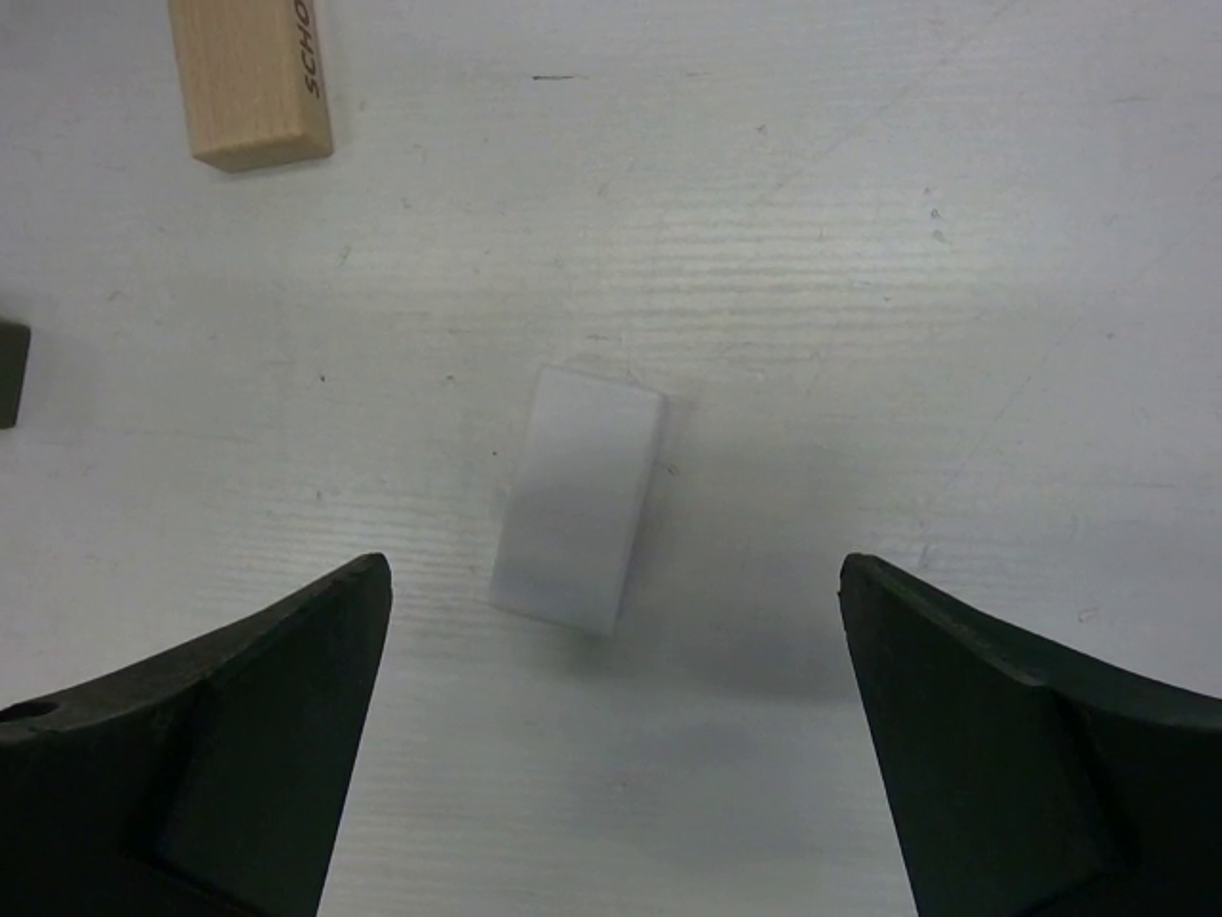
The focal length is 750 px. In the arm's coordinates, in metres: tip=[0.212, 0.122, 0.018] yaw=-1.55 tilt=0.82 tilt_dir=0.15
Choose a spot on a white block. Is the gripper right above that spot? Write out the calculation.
White block: pixel (592, 434)
Where the gripper would land: (633, 543)
Gap right in the image ≈ -0.009 m
Gap up in the image ≈ 0.024 m
Image right, in the arm's axes = (cos(yaw), sin(yaw)) = (cos(-1.55), sin(-1.55)) = (0.021, -1.000)
Image up, in the arm's axes = (-sin(yaw), cos(yaw)) = (1.000, 0.021)
Move = gap right × image right + gap up × image up = -0.009 × (0.021, -1.000) + 0.024 × (1.000, 0.021) = (0.024, 0.010) m
Goal = tip + move = (0.212, 0.122) + (0.024, 0.010) = (0.236, 0.132) m
Distance to move = √(0.024² + 0.010²) = 0.026 m
Lined up (within 0.02 m)? 0.026 ≥ 0.02, so no
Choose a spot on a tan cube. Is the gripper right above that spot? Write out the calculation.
Tan cube: pixel (249, 52)
Where the gripper would land: (633, 543)
Gap right in the image ≈ -0.088 m
Gap up in the image ≈ 0.111 m
Image right, in the arm's axes = (cos(yaw), sin(yaw)) = (cos(-1.55), sin(-1.55)) = (0.021, -1.000)
Image up, in the arm's axes = (-sin(yaw), cos(yaw)) = (1.000, 0.021)
Move = gap right × image right + gap up × image up = -0.088 × (0.021, -1.000) + 0.111 × (1.000, 0.021) = (0.109, 0.090) m
Goal = tip + move = (0.212, 0.122) + (0.109, 0.090) = (0.321, 0.212) m
Distance to move = √(0.109² + 0.090²) = 0.141 m
Lined up (within 0.02 m)? 0.141 ≥ 0.02, so no
